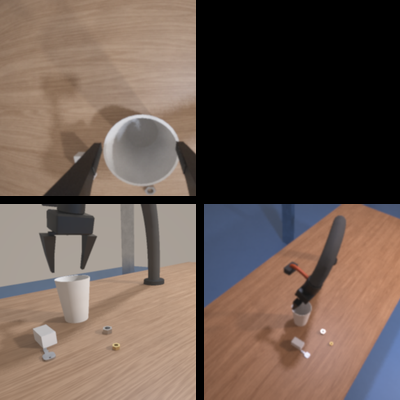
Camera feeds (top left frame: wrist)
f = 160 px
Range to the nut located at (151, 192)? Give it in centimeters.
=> 26.4 cm
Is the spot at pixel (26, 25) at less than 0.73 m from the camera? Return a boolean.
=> true
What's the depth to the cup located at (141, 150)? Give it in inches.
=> 10.2 in
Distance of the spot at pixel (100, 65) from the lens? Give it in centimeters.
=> 29.2 cm
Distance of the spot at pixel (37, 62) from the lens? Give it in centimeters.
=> 33.0 cm
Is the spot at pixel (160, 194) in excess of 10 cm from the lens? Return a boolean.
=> true
